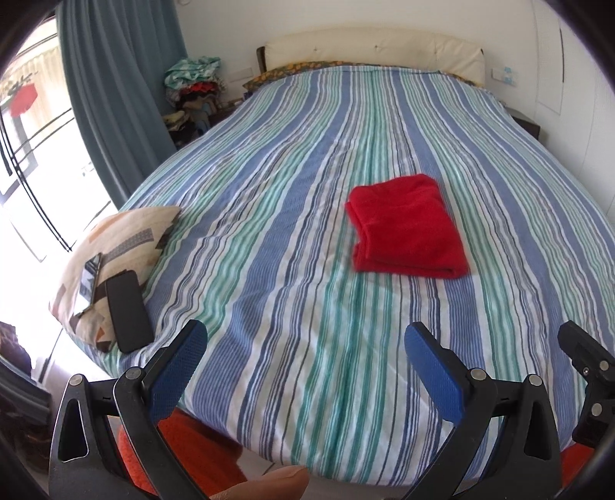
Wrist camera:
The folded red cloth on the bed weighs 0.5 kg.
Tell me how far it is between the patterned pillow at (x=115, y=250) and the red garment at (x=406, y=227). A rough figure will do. The estimated distance from the red garment at (x=406, y=227) to the patterned pillow at (x=115, y=250) is 611 millimetres.
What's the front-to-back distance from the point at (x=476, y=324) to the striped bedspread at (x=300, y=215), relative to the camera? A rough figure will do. Along the optical axis, the striped bedspread at (x=300, y=215) is offset behind the point at (x=476, y=324) by 215 millimetres.
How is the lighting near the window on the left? It is very bright and looks overexposed.
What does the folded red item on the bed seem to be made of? Soft fabric
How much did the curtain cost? Can't tell from the photo
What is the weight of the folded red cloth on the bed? 0.5 kg
